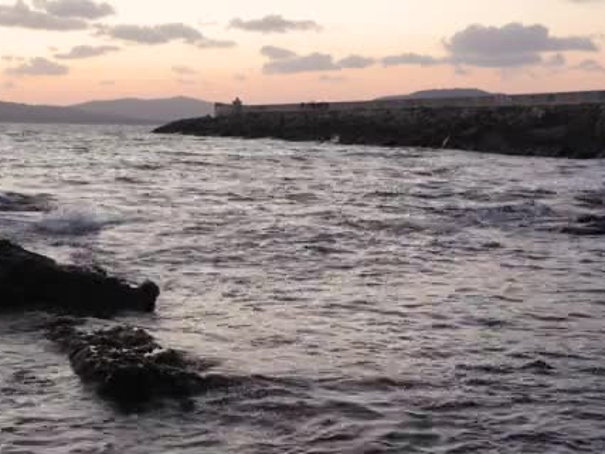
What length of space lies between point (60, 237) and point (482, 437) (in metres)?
12.1

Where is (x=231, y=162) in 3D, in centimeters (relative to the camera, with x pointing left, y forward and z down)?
(370, 4550, -336)

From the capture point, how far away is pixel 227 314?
10265mm

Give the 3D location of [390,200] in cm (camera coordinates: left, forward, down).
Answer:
(-253, 2530, -76)

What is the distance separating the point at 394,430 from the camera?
20.7 feet

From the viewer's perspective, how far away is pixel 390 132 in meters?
76.2

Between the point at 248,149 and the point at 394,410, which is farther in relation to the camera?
the point at 248,149

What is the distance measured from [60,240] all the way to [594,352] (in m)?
10.7

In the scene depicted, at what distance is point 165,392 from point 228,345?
179 cm

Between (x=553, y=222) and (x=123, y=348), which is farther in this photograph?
(x=553, y=222)

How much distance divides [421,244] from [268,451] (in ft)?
36.5

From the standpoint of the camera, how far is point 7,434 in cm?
603

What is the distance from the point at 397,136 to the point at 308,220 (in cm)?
5473

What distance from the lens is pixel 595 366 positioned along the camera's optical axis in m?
8.10

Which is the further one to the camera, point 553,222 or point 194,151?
point 194,151

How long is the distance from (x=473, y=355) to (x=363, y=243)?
827cm

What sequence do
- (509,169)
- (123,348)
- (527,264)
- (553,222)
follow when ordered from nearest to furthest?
(123,348) → (527,264) → (553,222) → (509,169)

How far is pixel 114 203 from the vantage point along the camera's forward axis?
23158mm

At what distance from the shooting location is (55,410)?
21.5ft

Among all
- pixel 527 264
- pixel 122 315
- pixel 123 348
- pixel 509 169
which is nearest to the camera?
pixel 123 348

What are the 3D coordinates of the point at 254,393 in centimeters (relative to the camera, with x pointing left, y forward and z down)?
(39, 715, 136)

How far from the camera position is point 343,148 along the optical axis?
6752 cm

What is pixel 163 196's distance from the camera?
2566 centimetres
